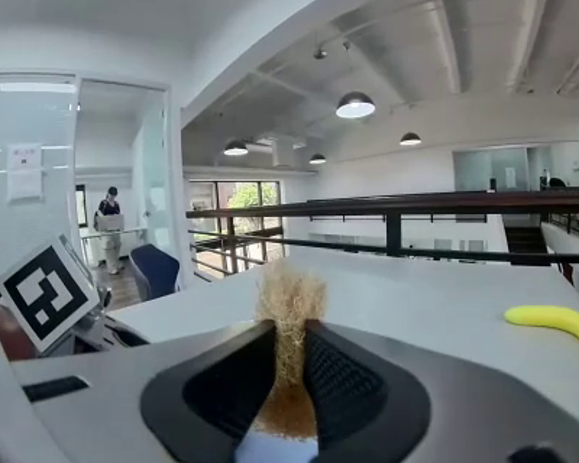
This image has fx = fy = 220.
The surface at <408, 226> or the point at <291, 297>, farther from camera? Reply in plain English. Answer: Of the two, the surface at <408, 226> and the point at <291, 297>, the farther is the surface at <408, 226>.
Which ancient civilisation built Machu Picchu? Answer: Machu Picchu was built by the Inca in the 15th century.
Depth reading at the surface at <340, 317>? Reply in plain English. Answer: The surface at <340, 317> lies at roughly 0.46 m from the camera.
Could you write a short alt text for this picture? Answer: A gripper holds a bristly, straw-coloured object over a pale table in a bright, high-ceilinged room with a railing.
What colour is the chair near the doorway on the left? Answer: Dark blue
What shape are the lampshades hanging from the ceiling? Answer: They are rounded domes, like upside-down bowls.
